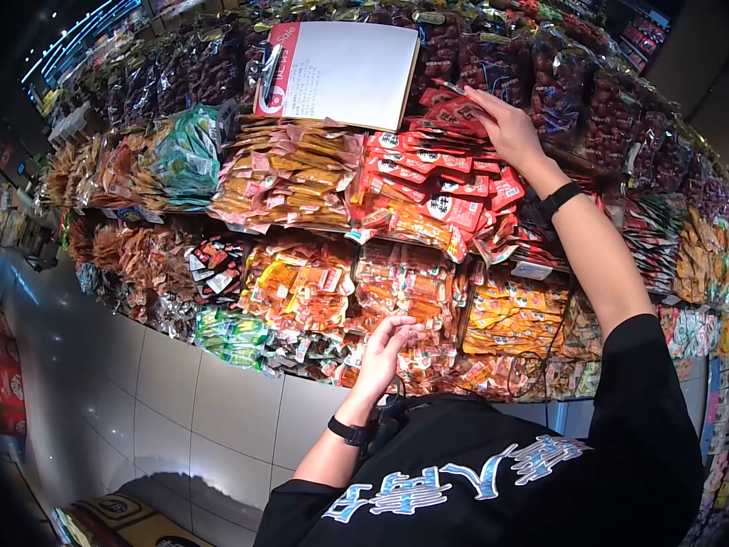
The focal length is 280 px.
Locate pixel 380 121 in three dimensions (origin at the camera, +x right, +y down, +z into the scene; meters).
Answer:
(0.024, -0.268, 0.444)

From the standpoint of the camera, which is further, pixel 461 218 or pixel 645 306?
pixel 461 218

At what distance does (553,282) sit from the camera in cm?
63.2

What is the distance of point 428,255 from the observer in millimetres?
641

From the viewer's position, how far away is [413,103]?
0.48 metres

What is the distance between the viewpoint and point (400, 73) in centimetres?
39.5

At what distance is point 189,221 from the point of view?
735mm

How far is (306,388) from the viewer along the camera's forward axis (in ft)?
4.83

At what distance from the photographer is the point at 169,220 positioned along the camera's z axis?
713 millimetres

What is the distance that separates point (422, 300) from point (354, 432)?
393 mm

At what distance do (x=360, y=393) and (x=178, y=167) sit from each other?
21.65 inches

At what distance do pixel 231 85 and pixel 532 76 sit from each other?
651mm

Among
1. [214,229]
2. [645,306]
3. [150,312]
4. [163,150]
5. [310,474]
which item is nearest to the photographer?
[645,306]

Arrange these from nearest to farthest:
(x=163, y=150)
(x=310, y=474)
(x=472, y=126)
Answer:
(x=310, y=474) → (x=472, y=126) → (x=163, y=150)

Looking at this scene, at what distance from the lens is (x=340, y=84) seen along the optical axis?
423 mm

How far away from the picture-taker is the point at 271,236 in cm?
70.7

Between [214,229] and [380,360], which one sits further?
[214,229]

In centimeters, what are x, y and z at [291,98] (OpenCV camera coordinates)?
(-14.4, -33.0, 44.5)

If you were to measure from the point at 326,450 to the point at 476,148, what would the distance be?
552 millimetres

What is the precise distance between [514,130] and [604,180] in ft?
1.38

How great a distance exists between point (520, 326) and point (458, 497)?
550 millimetres

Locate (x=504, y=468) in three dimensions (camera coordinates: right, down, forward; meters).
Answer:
(0.135, 0.197, 0.204)
